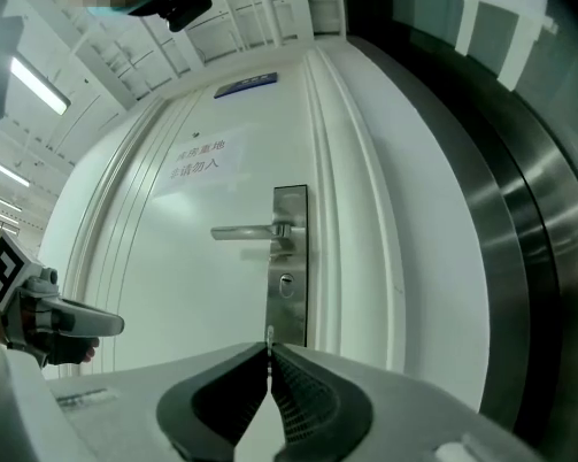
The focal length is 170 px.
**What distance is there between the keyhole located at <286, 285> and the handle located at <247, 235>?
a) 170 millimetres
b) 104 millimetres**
b

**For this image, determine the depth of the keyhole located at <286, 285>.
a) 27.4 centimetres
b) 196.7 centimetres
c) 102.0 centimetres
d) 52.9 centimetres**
a

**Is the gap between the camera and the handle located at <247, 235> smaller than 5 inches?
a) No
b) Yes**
a

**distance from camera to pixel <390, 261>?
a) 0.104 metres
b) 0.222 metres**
b

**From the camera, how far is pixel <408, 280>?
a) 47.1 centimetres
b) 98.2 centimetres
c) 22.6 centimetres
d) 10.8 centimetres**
c

